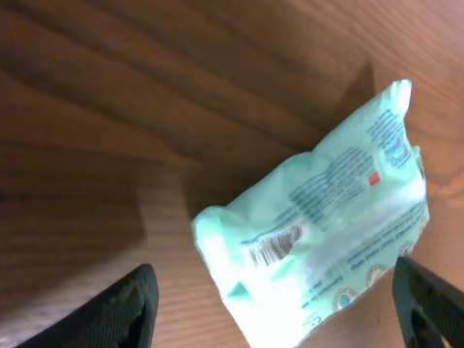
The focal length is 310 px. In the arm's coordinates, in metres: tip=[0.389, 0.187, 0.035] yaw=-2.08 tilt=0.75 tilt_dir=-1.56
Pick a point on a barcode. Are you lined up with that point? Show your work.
Barcode: pixel (273, 249)
Spot straight below the gripper: (225, 263)
Offset right in the image ≈ 0.020 m
Offset up in the image ≈ 0.002 m
Image right, in the arm's axes = (cos(yaw), sin(yaw)) = (cos(-2.08), sin(-2.08)) = (-0.487, -0.873)
Image up, in the arm's axes = (-sin(yaw), cos(yaw)) = (0.873, -0.487)
Move = offset right × image right + offset up × image up = 0.020 × (-0.487, -0.873) + 0.002 × (0.873, -0.487) = (-0.008, -0.018) m
Goal = tip + move = (0.389, 0.187) + (-0.008, -0.018) = (0.381, 0.169) m
Length of the move = √((-0.008)² + (-0.018)²) = 0.01970 m
Lined up (within 0.02 m)? 0.01970 < 0.02, so yes
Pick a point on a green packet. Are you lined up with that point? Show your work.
Green packet: pixel (301, 245)
Spot straight below the gripper: (225, 263)
Offset right in the image ≈ 0.034 m
Offset up in the image ≈ 0.002 m
Image right, in the arm's axes = (cos(yaw), sin(yaw)) = (cos(-2.08), sin(-2.08)) = (-0.487, -0.873)
Image up, in the arm's axes = (-sin(yaw), cos(yaw)) = (0.873, -0.487)
Move = offset right × image right + offset up × image up = 0.034 × (-0.487, -0.873) + 0.002 × (0.873, -0.487) = (-0.015, -0.031) m
Goal = tip + move = (0.389, 0.187) + (-0.015, -0.031) = (0.374, 0.156) m
Length of the move = √((-0.015)² + (-0.031)²) = 0.034 m
Lined up (within 0.02 m)? 0.034 ≥ 0.02, so no
